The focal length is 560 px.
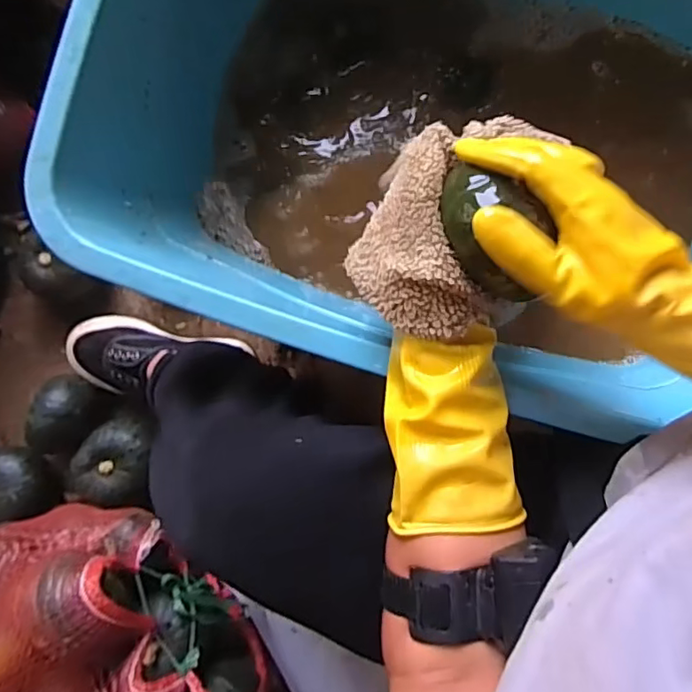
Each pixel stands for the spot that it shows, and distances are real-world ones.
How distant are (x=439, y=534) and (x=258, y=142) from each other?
1.502 ft

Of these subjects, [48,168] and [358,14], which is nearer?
[48,168]

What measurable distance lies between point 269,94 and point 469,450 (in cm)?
45.3

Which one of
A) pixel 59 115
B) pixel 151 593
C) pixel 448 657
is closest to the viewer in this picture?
pixel 448 657

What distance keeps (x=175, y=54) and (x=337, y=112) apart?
16.6 cm

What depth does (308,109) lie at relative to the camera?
0.605 meters

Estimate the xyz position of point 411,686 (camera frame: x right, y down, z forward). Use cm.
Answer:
(4.2, 17.9, 33.3)

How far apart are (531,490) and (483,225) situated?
0.214 m

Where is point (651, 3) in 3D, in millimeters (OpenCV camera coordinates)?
(350, -394, 534)

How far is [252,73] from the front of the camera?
1.969 feet

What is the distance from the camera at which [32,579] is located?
0.636 m

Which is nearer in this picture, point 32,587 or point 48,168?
point 48,168

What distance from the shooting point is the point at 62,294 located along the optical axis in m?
0.783

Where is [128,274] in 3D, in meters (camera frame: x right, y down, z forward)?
(-0.153, -0.059, 0.448)

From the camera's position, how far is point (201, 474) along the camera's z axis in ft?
1.271

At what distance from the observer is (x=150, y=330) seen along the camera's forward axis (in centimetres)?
78.3

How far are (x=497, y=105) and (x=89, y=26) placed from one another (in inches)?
15.14

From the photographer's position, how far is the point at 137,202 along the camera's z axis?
1.799ft

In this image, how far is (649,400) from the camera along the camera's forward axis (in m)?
0.439

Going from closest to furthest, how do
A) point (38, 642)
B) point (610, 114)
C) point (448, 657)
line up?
point (448, 657) → point (610, 114) → point (38, 642)

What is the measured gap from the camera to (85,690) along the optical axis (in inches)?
25.33

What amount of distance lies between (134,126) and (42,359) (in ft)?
1.448
